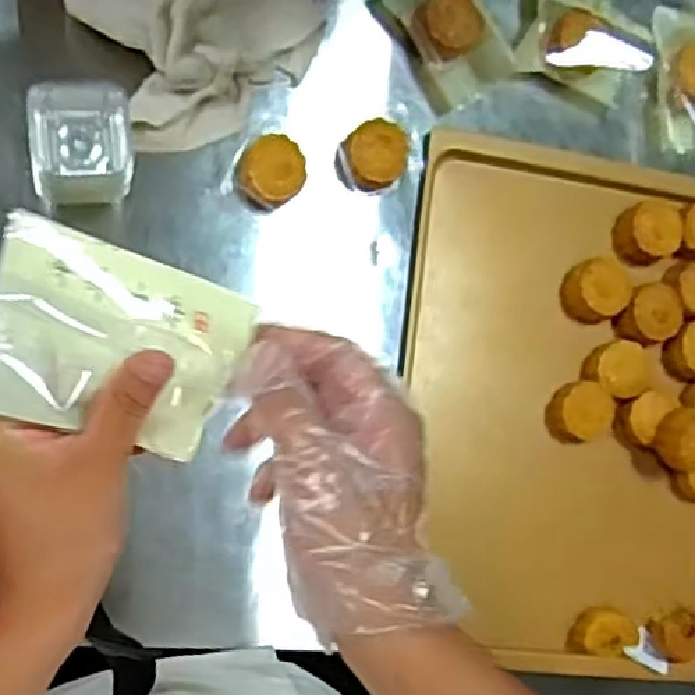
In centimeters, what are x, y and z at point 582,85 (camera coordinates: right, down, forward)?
(18.8, -20.6, 79.4)

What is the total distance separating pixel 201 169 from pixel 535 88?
292mm

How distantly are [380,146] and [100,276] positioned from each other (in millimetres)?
388

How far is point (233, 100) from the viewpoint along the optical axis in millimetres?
706

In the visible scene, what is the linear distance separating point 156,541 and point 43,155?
0.290m

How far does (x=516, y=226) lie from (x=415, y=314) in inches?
4.84

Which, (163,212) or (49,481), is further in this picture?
(163,212)

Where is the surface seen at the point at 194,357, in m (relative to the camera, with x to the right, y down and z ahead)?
(-0.067, 0.005, 0.377)

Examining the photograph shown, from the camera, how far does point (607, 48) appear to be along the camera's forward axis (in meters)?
0.777

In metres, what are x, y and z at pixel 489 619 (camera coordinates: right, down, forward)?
(0.130, 0.250, 0.782)

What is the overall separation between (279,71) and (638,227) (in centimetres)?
31.8

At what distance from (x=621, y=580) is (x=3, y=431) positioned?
0.617 meters

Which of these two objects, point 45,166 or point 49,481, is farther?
point 45,166

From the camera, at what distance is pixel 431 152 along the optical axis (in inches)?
29.90

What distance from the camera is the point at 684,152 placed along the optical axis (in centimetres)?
83.5

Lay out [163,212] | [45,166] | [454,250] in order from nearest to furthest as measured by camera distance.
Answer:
[45,166], [163,212], [454,250]

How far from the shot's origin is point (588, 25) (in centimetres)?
78.6

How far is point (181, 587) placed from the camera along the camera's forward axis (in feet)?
2.136

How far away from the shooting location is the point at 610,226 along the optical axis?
0.802 meters

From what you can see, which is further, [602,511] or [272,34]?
[602,511]

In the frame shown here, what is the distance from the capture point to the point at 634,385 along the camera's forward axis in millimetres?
765

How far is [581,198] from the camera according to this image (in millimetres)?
792

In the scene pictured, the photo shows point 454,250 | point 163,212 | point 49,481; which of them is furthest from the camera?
point 454,250
